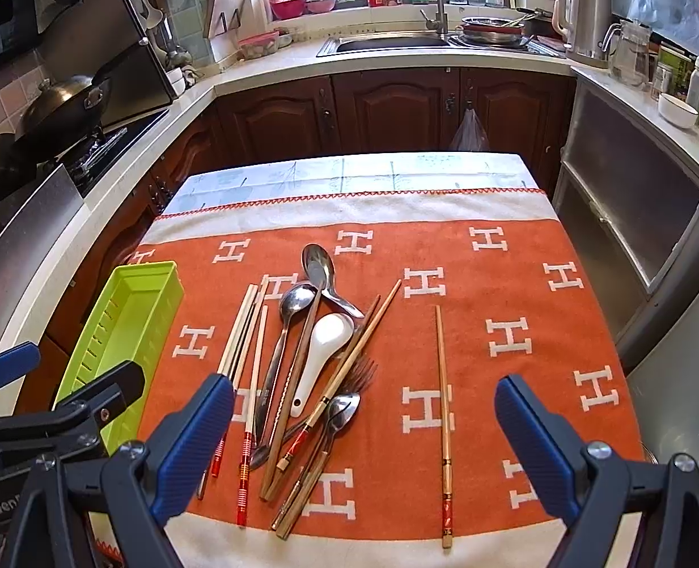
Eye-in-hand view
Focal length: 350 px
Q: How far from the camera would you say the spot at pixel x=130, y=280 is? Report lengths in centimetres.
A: 42.4 centimetres.
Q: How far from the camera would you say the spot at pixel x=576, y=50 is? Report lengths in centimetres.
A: 73.2 centimetres.
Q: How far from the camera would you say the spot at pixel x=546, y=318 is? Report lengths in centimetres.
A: 32.8 centimetres.
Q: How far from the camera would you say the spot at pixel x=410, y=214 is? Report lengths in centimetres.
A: 46.7 centimetres.
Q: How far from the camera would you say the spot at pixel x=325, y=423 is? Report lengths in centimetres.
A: 28.4 centimetres.
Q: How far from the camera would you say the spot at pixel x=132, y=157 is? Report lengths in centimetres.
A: 56.5 centimetres.
